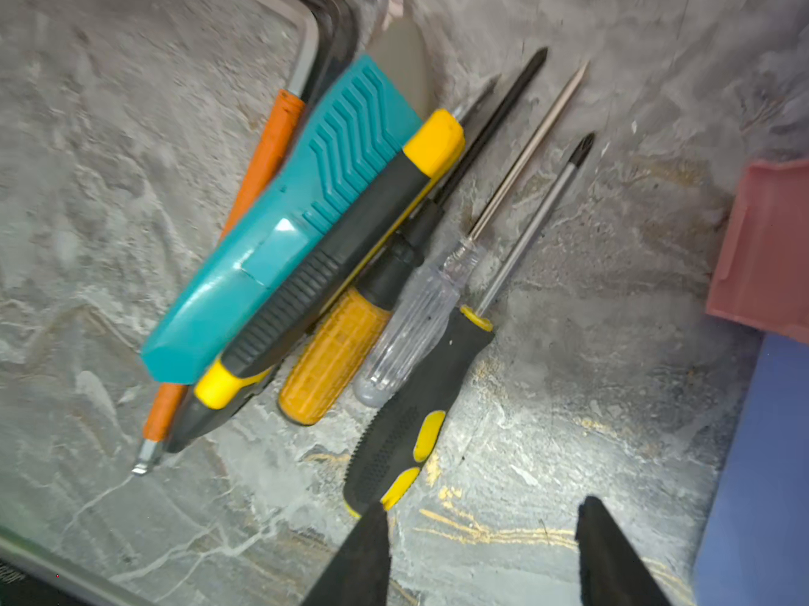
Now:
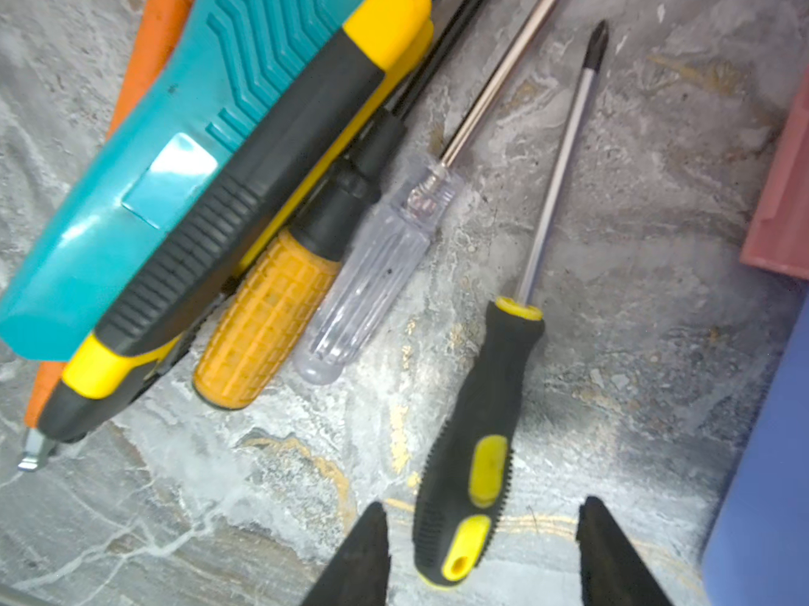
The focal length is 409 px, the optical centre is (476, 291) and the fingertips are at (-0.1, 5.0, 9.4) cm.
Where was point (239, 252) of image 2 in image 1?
[321, 303]
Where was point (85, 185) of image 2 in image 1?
[216, 255]
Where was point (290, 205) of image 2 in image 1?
[358, 268]
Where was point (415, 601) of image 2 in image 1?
out of view
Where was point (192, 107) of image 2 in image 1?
[295, 201]
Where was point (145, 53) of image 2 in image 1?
[261, 162]
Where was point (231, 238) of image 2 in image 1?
[318, 293]
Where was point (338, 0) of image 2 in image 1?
[398, 127]
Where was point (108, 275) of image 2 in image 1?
[225, 319]
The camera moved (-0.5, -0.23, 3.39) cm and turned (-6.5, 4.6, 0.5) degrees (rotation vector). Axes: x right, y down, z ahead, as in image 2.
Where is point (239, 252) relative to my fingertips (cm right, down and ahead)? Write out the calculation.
Same point in image 1: (321, 303)
Lens distortion: small
Without the rotation = (321, 303) rotated by (6.5, -4.6, -0.5) degrees = (282, 258)
Disparity in x = 282 - 239 = 43 px
Pixels from centre = 282 - 476 = -194 px
Depth = (focal length · move right - pixels from centre · move ahead) / disparity = (409 · (-0.5) - (-194) · 3.39) / 43 = (-204.5 - (-657.66)) / 43 = 453.16 / 43 = 10.5 cm
Right of the camera = (x - centre x) · depth / focal length = (239 - 476) · 10.5 / 409 = -6.1 cm
Down from the camera = (y - centre y) · depth / focal length = (252 - 291) · 10.5 / 409 = -1.0 cm
From the fingertips = (right, down, depth) - fingertips = (-6.1, -1.0, 10.5) - (-0.1, 5.0, 9.4) = (-6.0, -6.0, 1.1) cm
Would closing now pinch that exact spot? no
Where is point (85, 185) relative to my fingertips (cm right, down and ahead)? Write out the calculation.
Same point in image 1: (216, 255)
Lens distortion: small
Without the rotation = (216, 255) rotated by (6.5, -4.6, -0.5) degrees = (162, 207)
Disparity in x = 162 - 85 = 77 px
Pixels from centre = 162 - 476 = -314 px
Depth = (focal length · move right - pixels from centre · move ahead) / disparity = (409 · (-0.5) - (-314) · 3.39) / 77 = (-204.5 - (-1064.46)) / 77 = 859.96 / 77 = 11.2 cm
Right of the camera ≈ -10.7 cm
Down from the camera ≈ -2.7 cm
From the fingertips = (right, down, depth) - fingertips = (-10.7, -2.7, 11.2) - (-0.1, 5.0, 9.4) = (-10.6, -7.7, 1.8) cm
Would closing now pinch that exact spot? no
